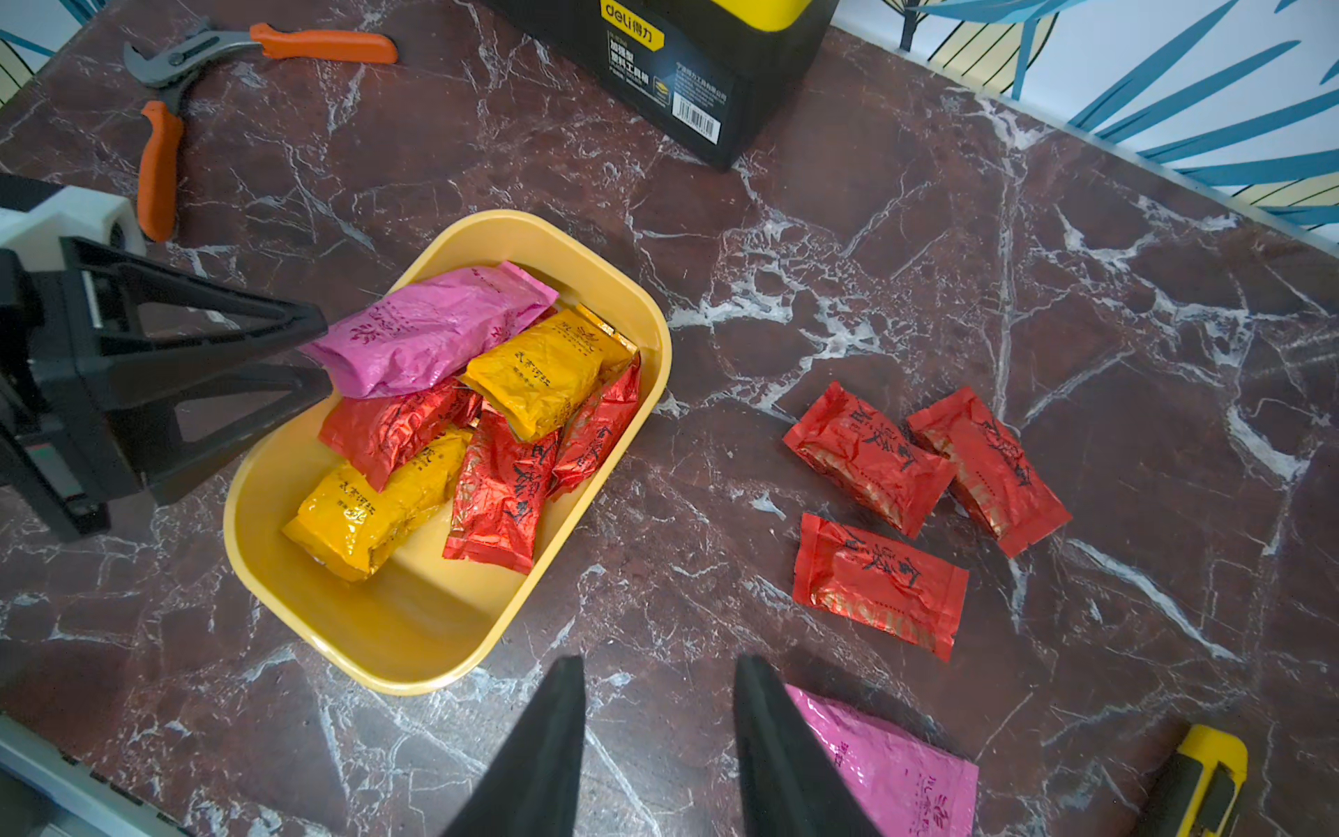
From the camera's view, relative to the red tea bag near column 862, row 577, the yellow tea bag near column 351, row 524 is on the left.
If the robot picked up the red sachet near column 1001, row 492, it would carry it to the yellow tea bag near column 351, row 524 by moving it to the left in the frame.
